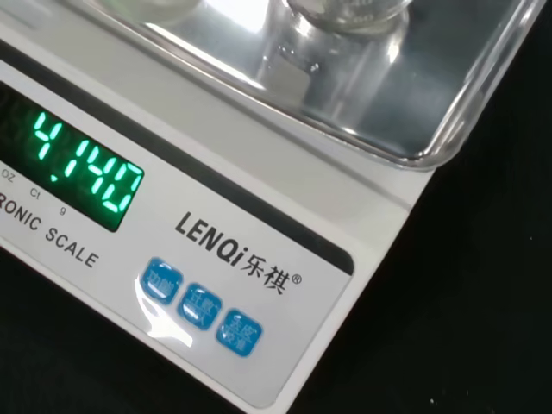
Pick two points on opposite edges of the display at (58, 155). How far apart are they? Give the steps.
Physical size ~ 2.5 cm
Edges: (40, 185), (76, 128)
Apparent size = sqrt((76 - 40)**2 + (185 - 128)**2) = 67 px
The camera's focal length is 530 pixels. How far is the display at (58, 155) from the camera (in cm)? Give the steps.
Depth = focal length * physical size / apparent size = 530 * 2.5 / 67 = 19.8 cm
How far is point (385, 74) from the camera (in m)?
0.17
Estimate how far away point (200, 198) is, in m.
0.18
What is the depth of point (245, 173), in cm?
17.3
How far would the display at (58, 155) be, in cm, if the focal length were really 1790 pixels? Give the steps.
Depth = focal length * physical size / apparent size = 1790 * 2.5 / 67 = 66.8 cm
